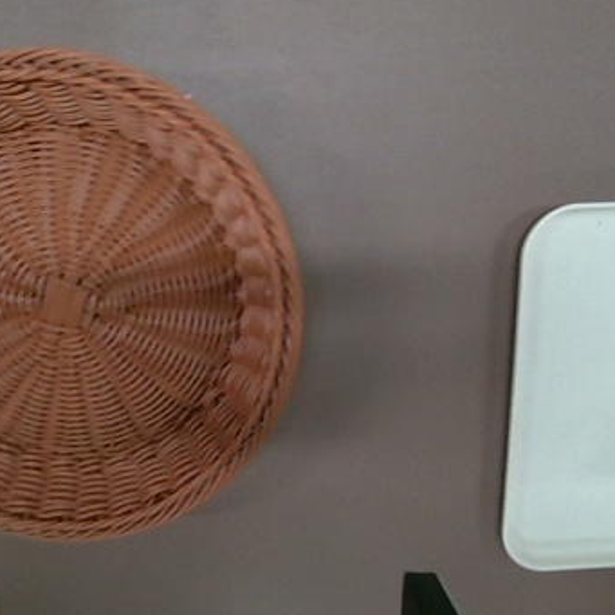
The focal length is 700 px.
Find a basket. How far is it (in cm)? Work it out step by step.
Pixel: (51, 284)
Edge pixels: (50, 49), (50, 538)
Size in the image = 538 - 49 = 489 px
Physical size ≈ 28.9 cm
Depth = focal length × physical size / size in the image = 700 × 28.9 / 489 = 41.4 cm
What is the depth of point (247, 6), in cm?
41.1
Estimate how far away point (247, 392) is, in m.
0.43
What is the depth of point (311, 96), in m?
0.43
